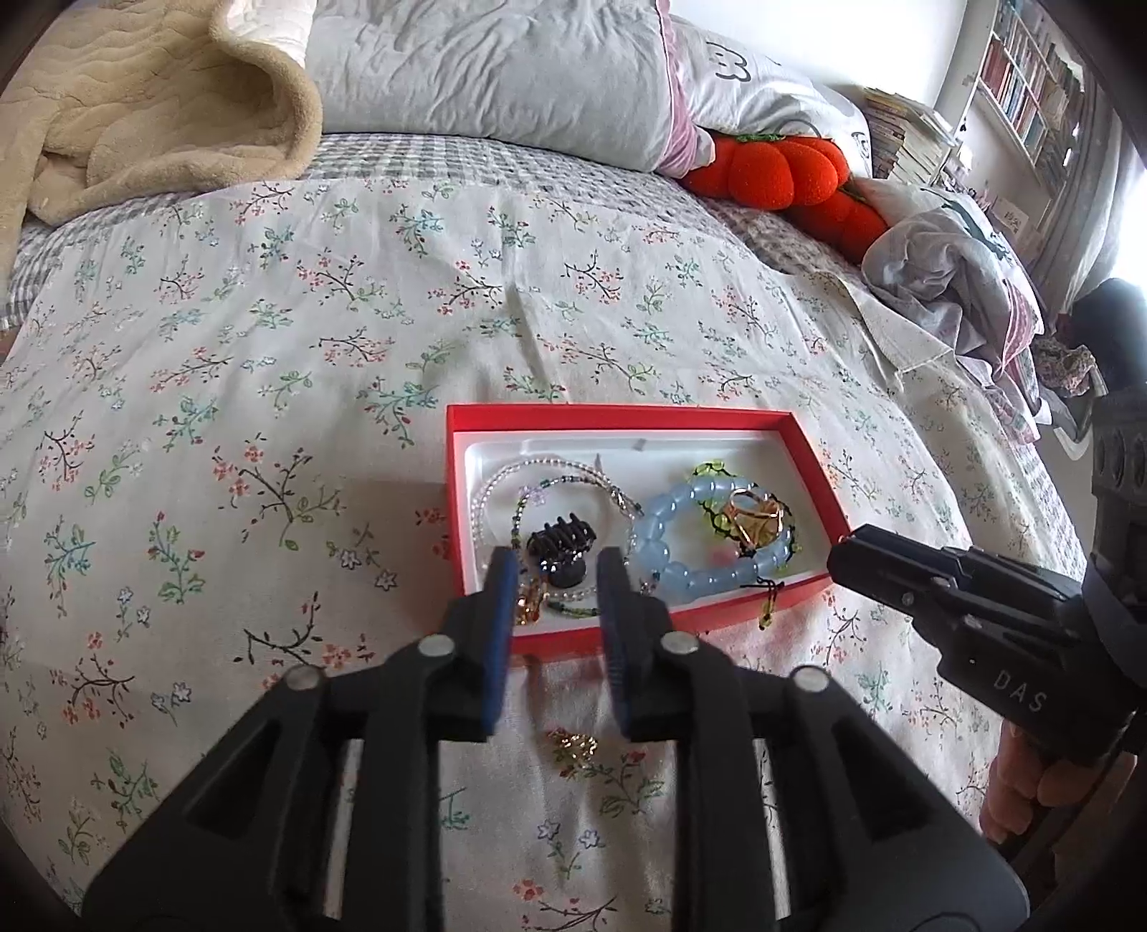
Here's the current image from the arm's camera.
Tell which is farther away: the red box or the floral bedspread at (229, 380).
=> floral bedspread
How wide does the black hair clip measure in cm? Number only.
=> 2.3
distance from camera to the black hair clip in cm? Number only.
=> 14.7
